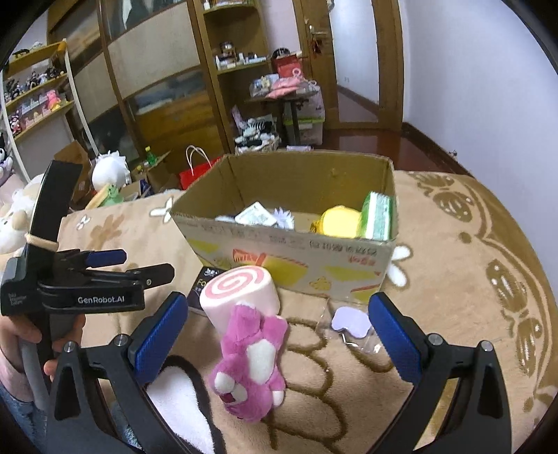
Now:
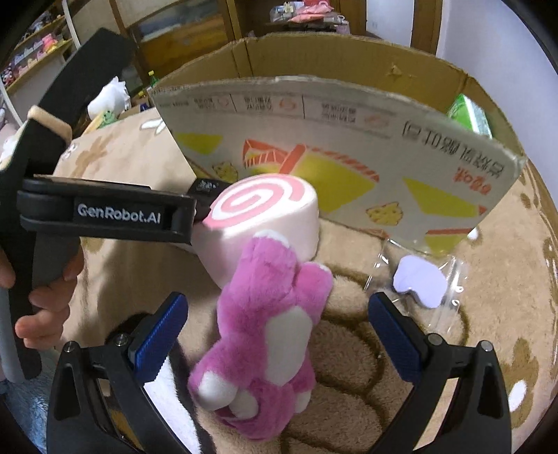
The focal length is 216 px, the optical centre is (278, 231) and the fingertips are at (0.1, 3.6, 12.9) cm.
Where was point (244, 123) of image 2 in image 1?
[231, 241]
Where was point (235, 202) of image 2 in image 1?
[226, 283]
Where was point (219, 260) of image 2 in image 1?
[219, 317]
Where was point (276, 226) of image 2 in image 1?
[248, 297]
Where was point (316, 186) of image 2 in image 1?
[273, 273]
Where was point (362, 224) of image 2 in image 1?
[311, 291]
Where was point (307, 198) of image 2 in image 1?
[265, 280]
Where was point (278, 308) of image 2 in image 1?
[252, 340]
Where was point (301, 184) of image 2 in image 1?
[263, 273]
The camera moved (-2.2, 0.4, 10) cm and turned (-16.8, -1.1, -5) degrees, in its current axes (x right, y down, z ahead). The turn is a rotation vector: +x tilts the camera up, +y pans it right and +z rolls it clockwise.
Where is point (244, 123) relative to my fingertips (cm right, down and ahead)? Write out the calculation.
In image 1: (231, 241)
Lens distortion: too large to triangulate
Estimated depth ≈ 11.3 cm
Right of the camera ≈ -2.0 cm
Down from the camera ≈ -6.3 cm
From the fingertips = (right, down, depth) - fingertips = (-2.0, -6.3, 11.3) - (0.1, 3.6, 12.9) = (-2.1, -9.9, -1.6) cm
If I closed now, would that point be between the fingertips? no
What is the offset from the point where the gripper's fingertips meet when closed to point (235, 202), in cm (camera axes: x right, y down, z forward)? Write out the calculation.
In image 1: (226, 283)
Lens distortion: too large to triangulate
Estimated depth ≈ 12.7 cm
Right of the camera = (x - centre x) * depth / focal length = (235 - 278) * 12.7 / 216 = -2.5 cm
Down from the camera = (y - centre y) * depth / focal length = (202 - 231) * 12.7 / 216 = -1.7 cm
From the fingertips = (right, down, depth) - fingertips = (-2.5, -1.7, 12.7) - (0.1, 3.6, 12.9) = (-2.6, -5.3, -0.2) cm
If I closed now, would that point be between the fingertips? no
